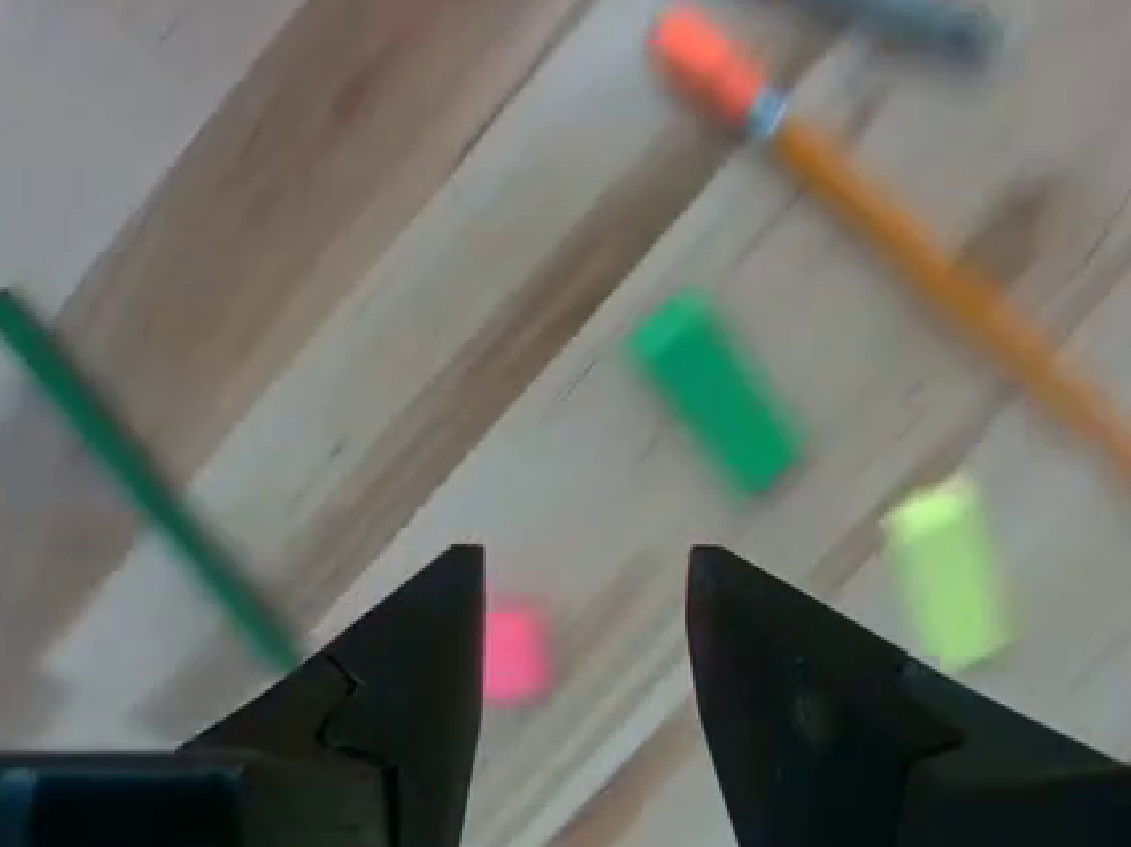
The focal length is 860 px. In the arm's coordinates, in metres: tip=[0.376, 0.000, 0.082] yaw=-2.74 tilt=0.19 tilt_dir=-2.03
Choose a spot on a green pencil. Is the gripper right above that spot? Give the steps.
Green pencil: pixel (3, 311)
Going straight down, the gripper lands at: (507, 431)
Gap right in the image ≈ -0.107 m
Gap up in the image ≈ 0.030 m
Image right, in the arm's axes = (cos(yaw), sin(yaw)) = (cos(-2.74), sin(-2.74)) = (-0.920, -0.391)
Image up, in the arm's axes = (-sin(yaw), cos(yaw)) = (0.391, -0.920)
Move = gap right × image right + gap up × image up = -0.107 × (-0.920, -0.391) + 0.030 × (0.391, -0.920) = (0.110, 0.014) m
New position = tip + move = (0.376, 0.000) + (0.110, 0.014) = (0.486, 0.014) m
Length of the move = √(0.110² + 0.014²) = 0.111 m
Lined up (within 0.02 m)? 0.111 ≥ 0.02, so no
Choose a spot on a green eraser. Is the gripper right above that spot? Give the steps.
Green eraser: pixel (712, 383)
Going straight down, the gripper lands at: (507, 431)
Gap right in the image ≈ 0.047 m
Gap up in the image ≈ 0.011 m
Image right, in the arm's axes = (cos(yaw), sin(yaw)) = (cos(-2.74), sin(-2.74)) = (-0.920, -0.391)
Image up, in the arm's axes = (-sin(yaw), cos(yaw)) = (0.391, -0.920)
Move = gap right × image right + gap up × image up = 0.047 × (-0.920, -0.391) + 0.011 × (0.391, -0.920) = (-0.039, -0.028) m
New position = tip + move = (0.376, 0.000) + (-0.039, -0.028) = (0.337, -0.028) m
Length of the move = √((-0.039)² + (-0.028)²) = 0.048 m
Lined up (within 0.02 m)? 0.048 ≥ 0.02, so no
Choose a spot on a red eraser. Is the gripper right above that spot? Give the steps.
Red eraser: pixel (519, 657)
Going straight down, the gripper lands at: (507, 431)
Gap right in the image ≈ 0.002 m
Gap up in the image ≈ -0.056 m
Image right, in the arm's axes = (cos(yaw), sin(yaw)) = (cos(-2.74), sin(-2.74)) = (-0.920, -0.391)
Image up, in the arm's axes = (-sin(yaw), cos(yaw)) = (0.391, -0.920)
Move = gap right × image right + gap up × image up = 0.002 × (-0.920, -0.391) + (-0.056) × (0.391, -0.920) = (-0.024, 0.051) m
New position = tip + move = (0.376, 0.000) + (-0.024, 0.051) = (0.352, 0.051) m
Length of the move = √((-0.024)² + 0.051²) = 0.056 m
Lined up (within 0.02 m)? 0.056 ≥ 0.02, so no
